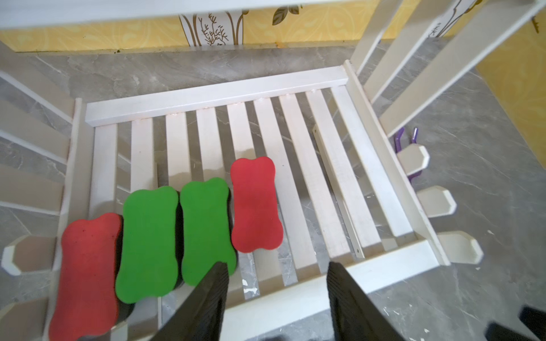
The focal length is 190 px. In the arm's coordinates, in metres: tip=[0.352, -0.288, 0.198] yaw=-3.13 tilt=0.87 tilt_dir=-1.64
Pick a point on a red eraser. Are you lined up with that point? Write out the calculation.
Red eraser: pixel (256, 232)
Spot straight below the gripper: (267, 264)
Offset right in the image: about -0.010 m
Offset up in the image: about 0.021 m
Image right, in the arm's axes = (cos(yaw), sin(yaw)) = (cos(-3.13), sin(-3.13)) = (-1.000, -0.012)
Image up, in the arm's axes = (-sin(yaw), cos(yaw)) = (0.012, -1.000)
Move = offset right * image right + offset up * image up = -0.010 * (-1.000, -0.012) + 0.021 * (0.012, -1.000) = (0.010, -0.021) m
Goal = tip + move = (0.352, -0.288) + (0.010, -0.021) = (0.362, -0.309) m
Length of the move = sqrt(0.010^2 + (-0.021)^2) = 0.023 m
Lined up (within 0.02 m)? 0.023 >= 0.02, so no
